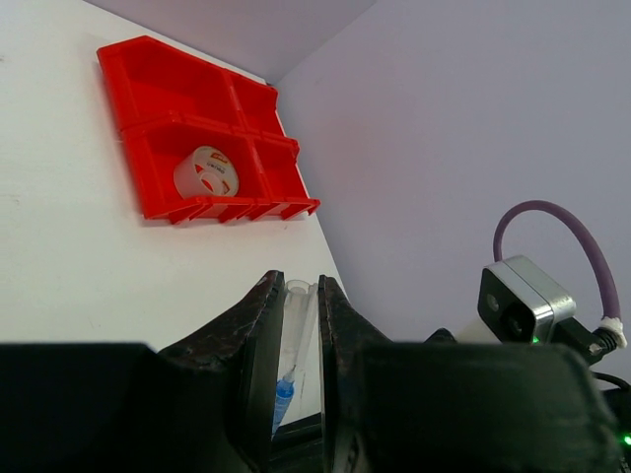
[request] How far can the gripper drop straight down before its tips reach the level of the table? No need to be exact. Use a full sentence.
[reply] To bring its tips level with the table, the hand must descend 32 centimeters.
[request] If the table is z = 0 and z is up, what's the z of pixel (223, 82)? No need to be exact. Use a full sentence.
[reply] Measured up from the table, pixel (223, 82) is at 7 centimeters.
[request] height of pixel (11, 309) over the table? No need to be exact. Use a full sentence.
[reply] Relative to the table, the height of pixel (11, 309) is 0 centimeters.
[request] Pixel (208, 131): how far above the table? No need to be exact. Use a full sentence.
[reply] Relative to the table, the height of pixel (208, 131) is 7 centimeters.
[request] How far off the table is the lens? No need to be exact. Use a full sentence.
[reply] The camera is 41 centimeters above the table.
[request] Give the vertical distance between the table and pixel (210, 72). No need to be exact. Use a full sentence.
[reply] Relative to the table, the height of pixel (210, 72) is 7 centimeters.
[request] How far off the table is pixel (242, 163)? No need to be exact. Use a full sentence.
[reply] Relative to the table, the height of pixel (242, 163) is 6 centimeters.
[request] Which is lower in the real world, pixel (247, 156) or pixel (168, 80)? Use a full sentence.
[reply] Of pixel (247, 156) and pixel (168, 80), pixel (168, 80) is lower.
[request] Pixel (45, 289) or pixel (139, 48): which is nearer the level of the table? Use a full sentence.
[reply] Of pixel (45, 289) and pixel (139, 48), pixel (45, 289) is lower.
